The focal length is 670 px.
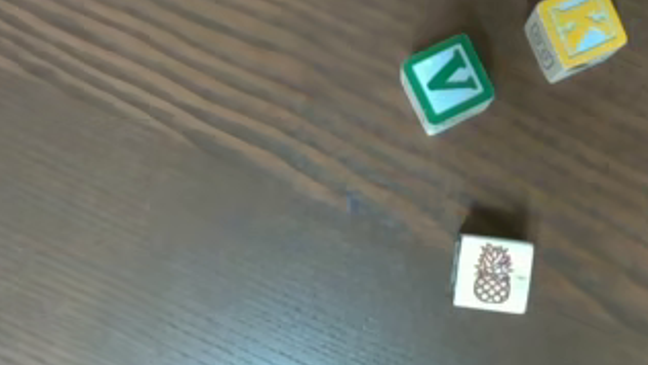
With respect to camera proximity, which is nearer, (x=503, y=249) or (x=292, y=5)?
(x=503, y=249)

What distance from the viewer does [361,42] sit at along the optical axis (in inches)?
12.21

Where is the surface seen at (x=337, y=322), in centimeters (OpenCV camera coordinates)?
(0.7, 6.4, 30.3)

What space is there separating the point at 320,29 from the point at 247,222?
0.309ft

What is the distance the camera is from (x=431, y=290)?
0.299 metres

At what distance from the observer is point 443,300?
298 millimetres

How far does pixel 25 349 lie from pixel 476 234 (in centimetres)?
21.2

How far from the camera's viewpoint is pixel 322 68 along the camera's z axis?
0.311 metres

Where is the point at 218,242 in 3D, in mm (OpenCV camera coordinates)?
(-47, 28, 312)

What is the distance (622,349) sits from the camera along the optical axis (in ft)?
0.941

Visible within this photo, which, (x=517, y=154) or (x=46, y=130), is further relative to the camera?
(x=46, y=130)

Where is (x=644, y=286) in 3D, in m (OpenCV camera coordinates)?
(0.147, 0.047, 0.288)

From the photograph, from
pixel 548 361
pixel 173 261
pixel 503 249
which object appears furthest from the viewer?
pixel 173 261

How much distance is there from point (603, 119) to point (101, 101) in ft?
0.755

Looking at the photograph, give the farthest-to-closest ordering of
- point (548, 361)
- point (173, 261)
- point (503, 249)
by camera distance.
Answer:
point (173, 261), point (548, 361), point (503, 249)

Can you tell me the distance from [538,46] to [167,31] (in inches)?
6.62

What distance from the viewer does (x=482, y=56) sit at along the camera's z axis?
0.303 meters

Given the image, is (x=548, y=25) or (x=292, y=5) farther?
(x=292, y=5)

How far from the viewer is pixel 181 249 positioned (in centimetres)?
31.4

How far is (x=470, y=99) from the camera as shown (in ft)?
0.893

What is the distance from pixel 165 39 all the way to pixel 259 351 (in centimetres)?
14.9

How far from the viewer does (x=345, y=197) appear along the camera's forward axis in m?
0.306

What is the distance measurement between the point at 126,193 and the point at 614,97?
0.748 feet
